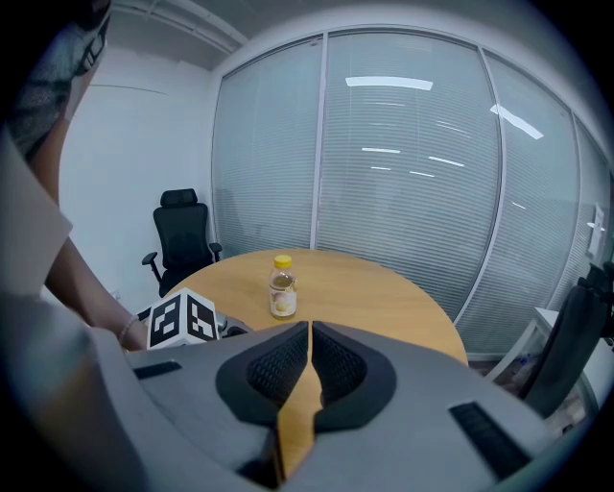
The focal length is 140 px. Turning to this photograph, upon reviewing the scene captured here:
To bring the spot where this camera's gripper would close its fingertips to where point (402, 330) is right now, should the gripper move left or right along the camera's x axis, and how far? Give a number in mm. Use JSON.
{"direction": "right", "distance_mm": 269}

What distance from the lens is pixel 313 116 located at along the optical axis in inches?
27.50

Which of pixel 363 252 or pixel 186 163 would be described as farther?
pixel 186 163

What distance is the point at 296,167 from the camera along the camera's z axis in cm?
84.1

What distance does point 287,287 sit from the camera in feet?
1.086

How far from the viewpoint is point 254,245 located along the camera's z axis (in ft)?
3.850

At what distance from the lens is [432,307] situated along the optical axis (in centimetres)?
41.4

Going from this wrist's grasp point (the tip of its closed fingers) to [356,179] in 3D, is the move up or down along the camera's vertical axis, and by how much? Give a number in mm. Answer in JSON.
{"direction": "up", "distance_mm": 440}

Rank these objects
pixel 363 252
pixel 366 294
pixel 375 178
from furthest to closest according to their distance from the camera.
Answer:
pixel 363 252 → pixel 375 178 → pixel 366 294

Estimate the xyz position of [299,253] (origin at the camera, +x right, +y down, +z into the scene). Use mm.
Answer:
(-52, 22, 842)

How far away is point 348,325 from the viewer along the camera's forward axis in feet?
1.181

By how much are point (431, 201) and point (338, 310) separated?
723 mm

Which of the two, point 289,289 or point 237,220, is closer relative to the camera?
point 289,289

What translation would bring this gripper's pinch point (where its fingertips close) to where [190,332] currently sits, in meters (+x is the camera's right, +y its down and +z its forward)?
(-0.110, 0.029, 0.002)

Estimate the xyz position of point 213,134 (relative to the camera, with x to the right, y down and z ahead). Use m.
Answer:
(-0.912, -1.106, 1.022)

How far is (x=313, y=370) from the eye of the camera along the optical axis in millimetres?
239

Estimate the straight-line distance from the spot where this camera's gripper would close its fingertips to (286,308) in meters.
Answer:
0.268

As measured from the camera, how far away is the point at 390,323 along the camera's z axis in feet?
1.188

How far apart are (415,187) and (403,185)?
6.7 cm

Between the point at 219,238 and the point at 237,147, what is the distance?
0.888 m

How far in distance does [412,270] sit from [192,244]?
70.18 inches

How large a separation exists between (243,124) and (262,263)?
112.0cm

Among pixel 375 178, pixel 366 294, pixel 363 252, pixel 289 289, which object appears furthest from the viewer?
pixel 363 252

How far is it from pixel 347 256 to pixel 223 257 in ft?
4.218

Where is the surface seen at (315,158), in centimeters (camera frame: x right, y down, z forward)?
(3.8, -54.1, 77.5)

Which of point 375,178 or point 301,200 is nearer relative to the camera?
point 375,178

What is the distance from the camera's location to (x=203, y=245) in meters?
1.259
